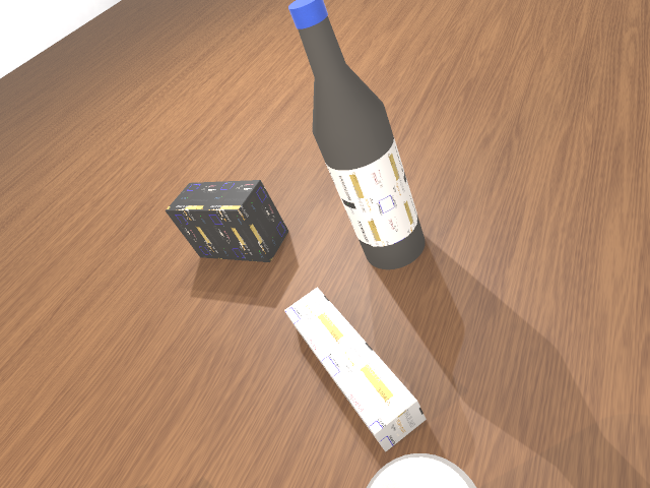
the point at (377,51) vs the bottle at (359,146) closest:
The bottle at (359,146).
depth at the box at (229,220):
61.6cm.
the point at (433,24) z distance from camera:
104.8cm.
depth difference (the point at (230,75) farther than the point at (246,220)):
69.2cm.
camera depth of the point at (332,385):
47.8cm.
